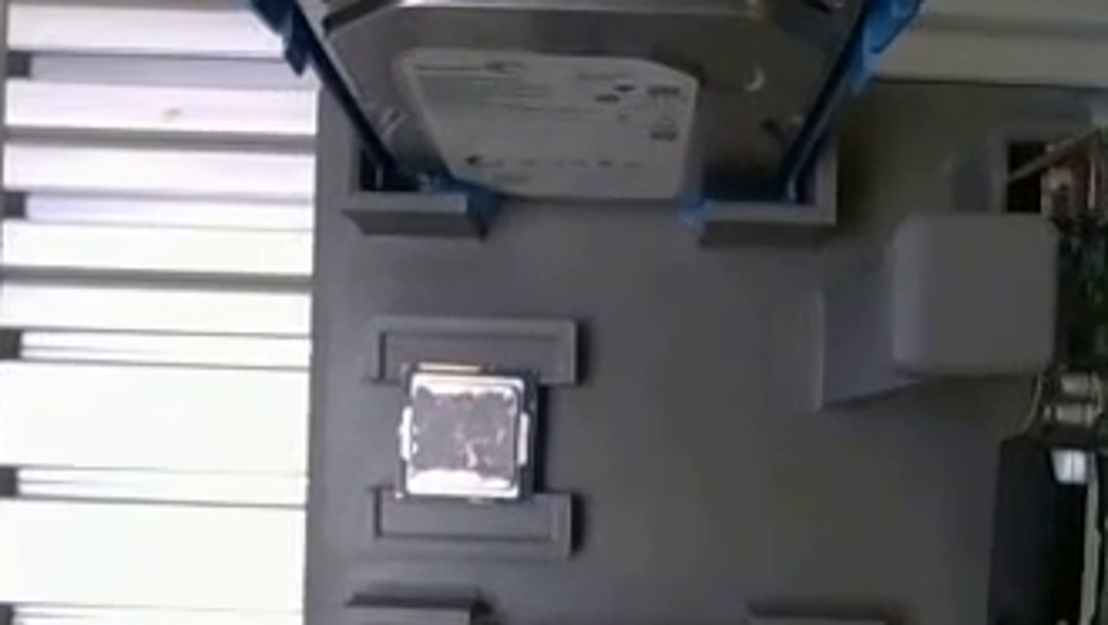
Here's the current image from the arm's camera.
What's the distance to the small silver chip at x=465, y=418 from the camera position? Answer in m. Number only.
0.36
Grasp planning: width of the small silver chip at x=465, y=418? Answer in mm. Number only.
35
